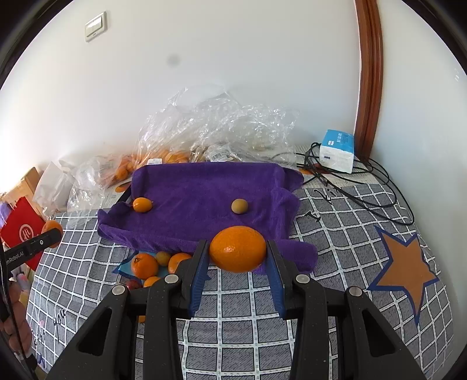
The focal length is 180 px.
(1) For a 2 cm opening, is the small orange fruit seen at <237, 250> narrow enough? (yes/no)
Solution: no
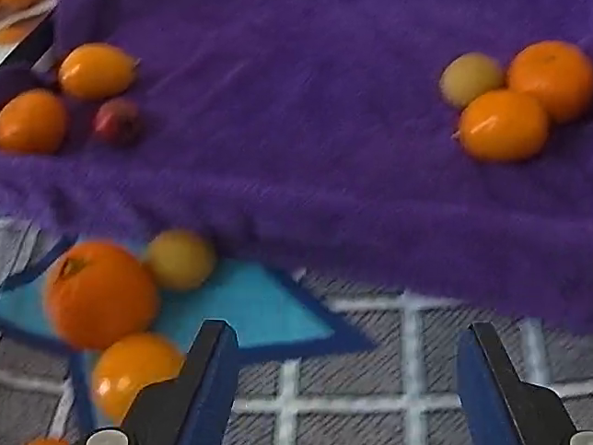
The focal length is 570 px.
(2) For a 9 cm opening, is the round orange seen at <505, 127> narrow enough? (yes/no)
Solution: yes
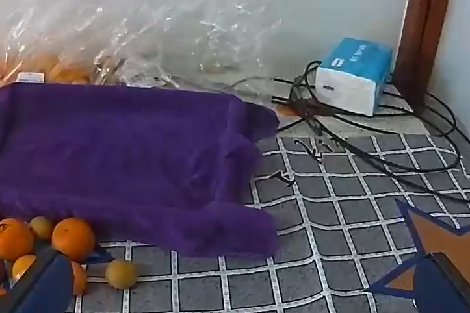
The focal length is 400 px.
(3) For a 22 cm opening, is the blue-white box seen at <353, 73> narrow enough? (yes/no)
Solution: yes
